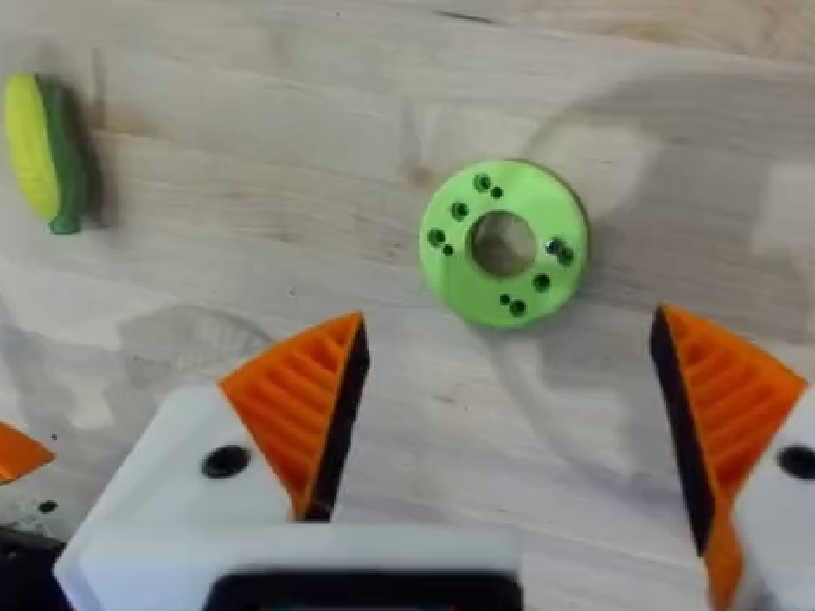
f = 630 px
Estimate the physical length of the vegetable from the picture. Reply in plain English.
Answer: That's around 91 millimeters.
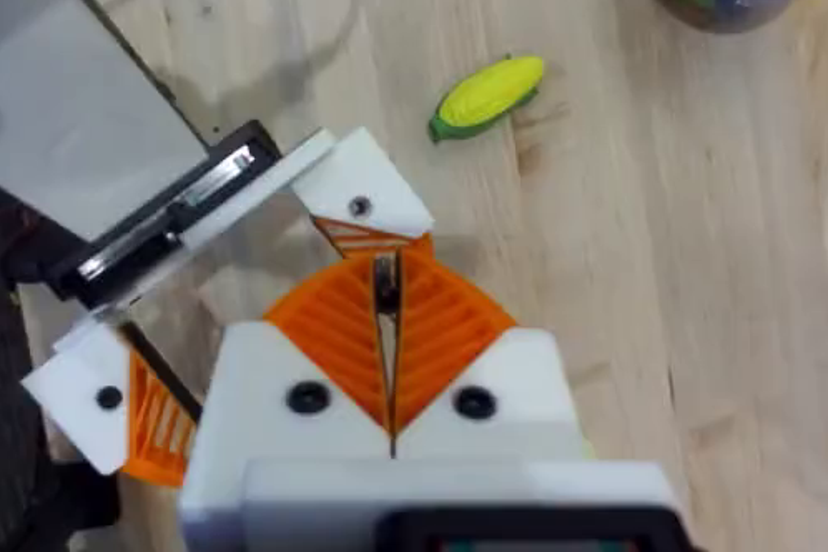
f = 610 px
Estimate the physical length of the yellow vegetable from the picture. Reply in plain English.
Answer: That's around 90 millimeters.
